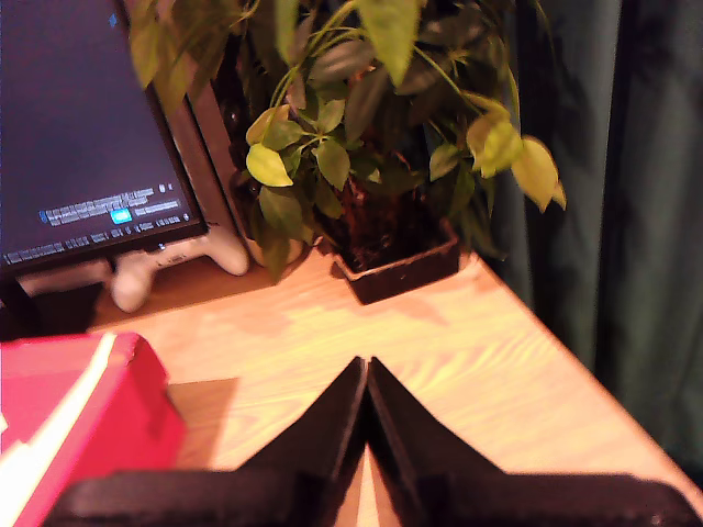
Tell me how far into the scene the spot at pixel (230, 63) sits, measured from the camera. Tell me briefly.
49.6 cm, roughly.
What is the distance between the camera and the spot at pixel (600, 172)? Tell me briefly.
It's 63.0 cm away.
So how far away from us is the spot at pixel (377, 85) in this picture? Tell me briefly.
Estimated at 39.2 cm.
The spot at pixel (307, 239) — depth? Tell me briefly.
Looks like 57.6 cm.
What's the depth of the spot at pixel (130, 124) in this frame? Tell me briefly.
42.0 cm, roughly.
